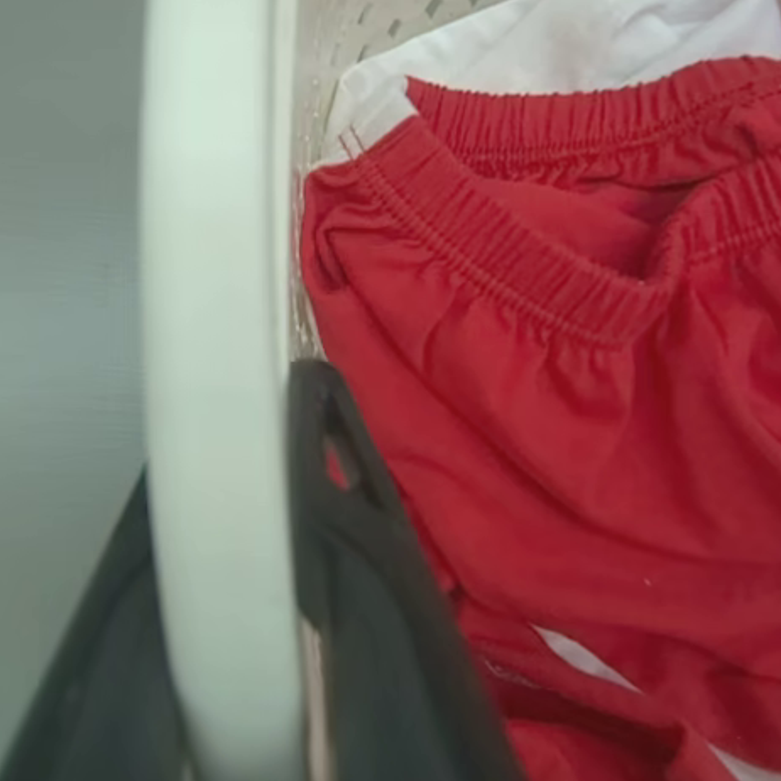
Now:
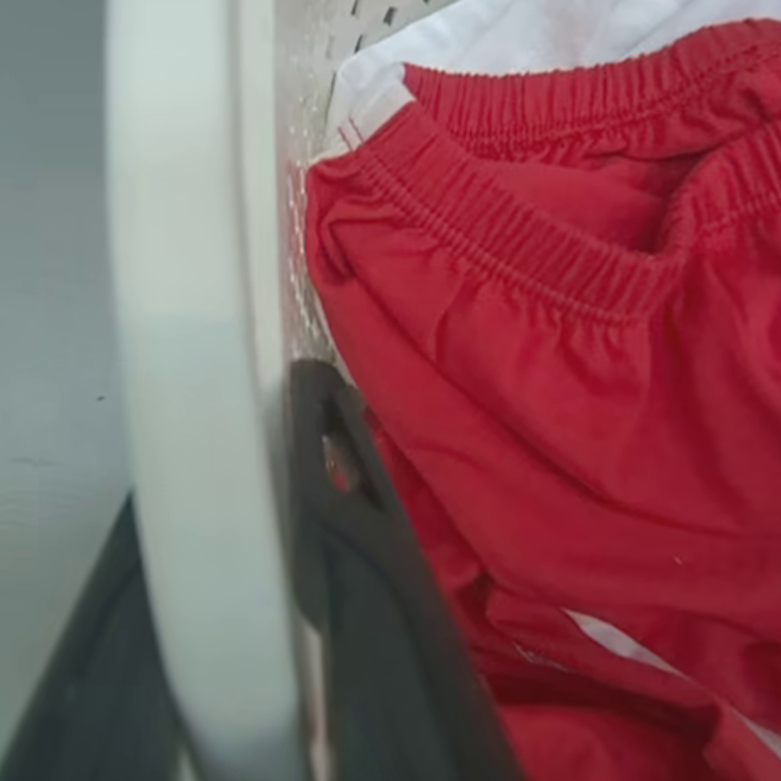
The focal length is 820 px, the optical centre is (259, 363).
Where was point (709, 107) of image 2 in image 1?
moved
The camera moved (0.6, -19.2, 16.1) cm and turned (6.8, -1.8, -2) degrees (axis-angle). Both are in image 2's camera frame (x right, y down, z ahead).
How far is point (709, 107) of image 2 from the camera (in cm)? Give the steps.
In image 1: it moved, so can't triangulate
Depth by eye ~ 17.1 cm
